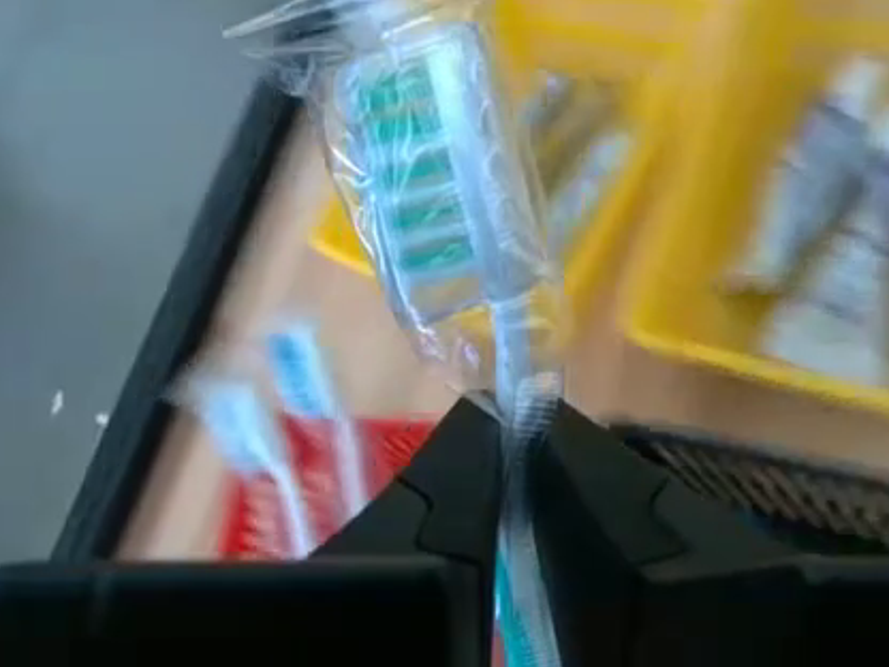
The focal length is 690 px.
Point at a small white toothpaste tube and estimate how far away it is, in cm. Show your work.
Position in the image: (813, 184)
Edges: (778, 160), (848, 196)
Size in the image = √((848 − 778)² + (196 − 160)²) = 79 px
Physical size ≈ 2.7 cm
Depth = focal length × physical size / size in the image = 690 × 2.7 / 79 = 23.6 cm
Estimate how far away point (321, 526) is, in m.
0.244
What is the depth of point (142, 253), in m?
1.666
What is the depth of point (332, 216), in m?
0.292
